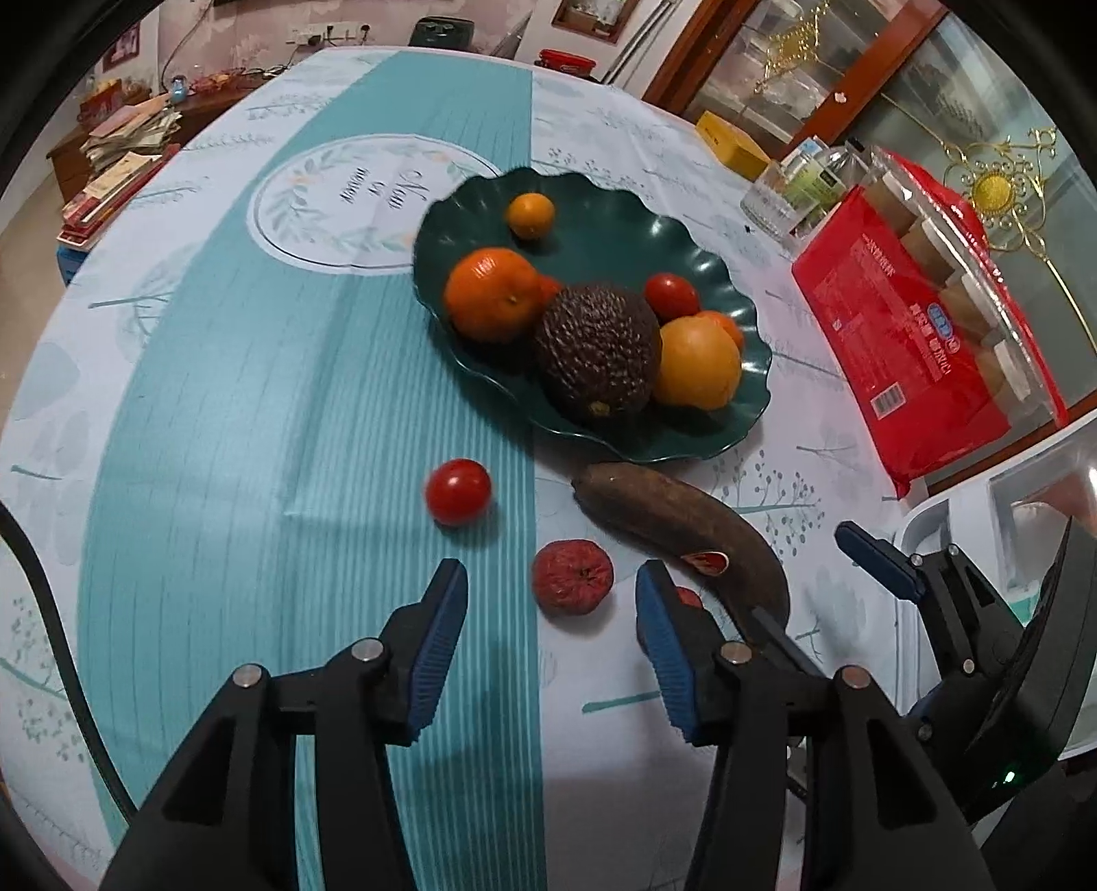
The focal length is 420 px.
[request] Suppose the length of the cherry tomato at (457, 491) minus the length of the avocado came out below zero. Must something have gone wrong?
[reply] No
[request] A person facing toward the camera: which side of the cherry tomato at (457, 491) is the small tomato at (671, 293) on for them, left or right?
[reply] Left
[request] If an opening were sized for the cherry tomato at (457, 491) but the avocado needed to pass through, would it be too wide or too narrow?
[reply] Too narrow
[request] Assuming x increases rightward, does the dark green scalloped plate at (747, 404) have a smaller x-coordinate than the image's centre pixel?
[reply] No
